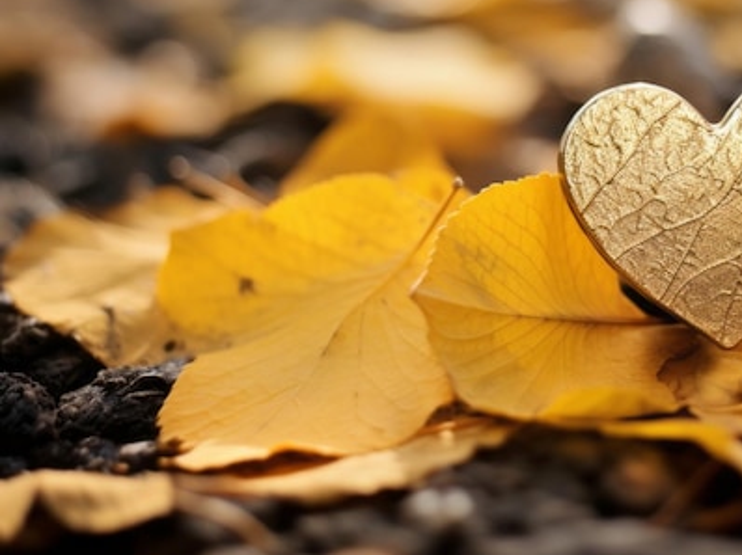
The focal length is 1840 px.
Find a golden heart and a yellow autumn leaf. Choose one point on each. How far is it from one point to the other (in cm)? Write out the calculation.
Golden heart: at (720, 192), depth ~ 17.2 cm
Yellow autumn leaf: at (358, 470), depth ~ 16.1 cm
Gap across the image ~ 4.0 cm
Depth gap = 17.2 - 16.1 = 1.1 cm
Distance = sqrt(gap across the image**2 + depth gap**2) = sqrt(4.0**2 + 1.1**2) = 4.1 cm
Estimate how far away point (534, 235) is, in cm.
17.2
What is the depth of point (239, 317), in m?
0.187
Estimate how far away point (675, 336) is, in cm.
17.6
